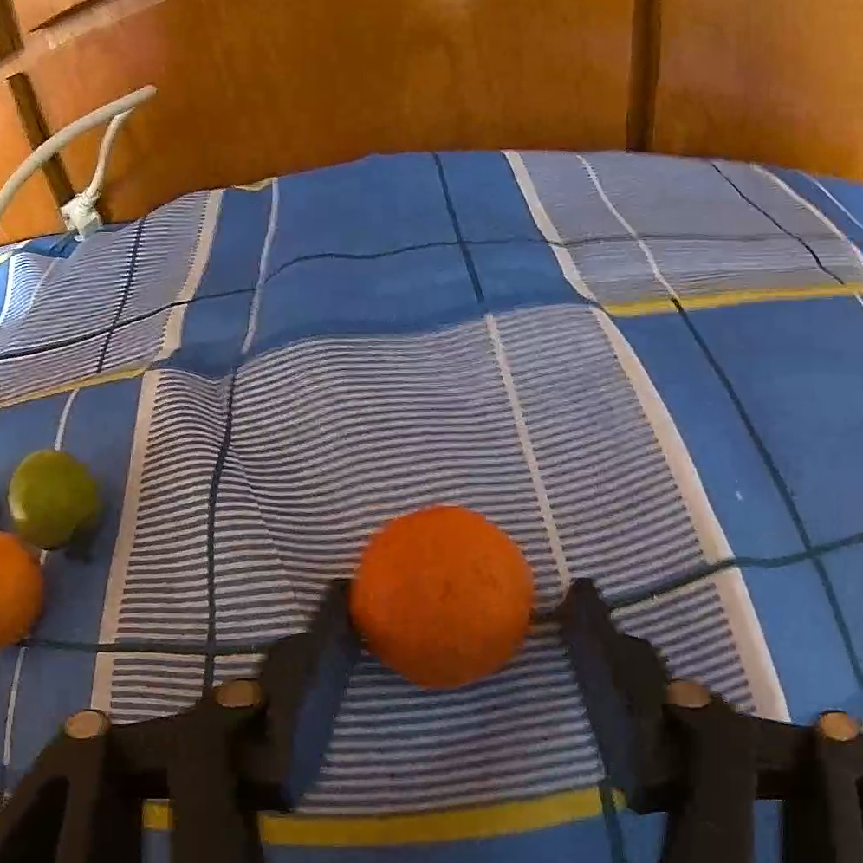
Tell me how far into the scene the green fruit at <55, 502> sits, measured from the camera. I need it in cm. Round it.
13 centimeters
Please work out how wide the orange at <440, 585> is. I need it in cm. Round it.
4 centimeters
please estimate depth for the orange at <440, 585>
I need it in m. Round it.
0.09 meters
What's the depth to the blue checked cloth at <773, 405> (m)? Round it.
0.16 meters
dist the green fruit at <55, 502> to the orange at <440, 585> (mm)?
124 millimeters
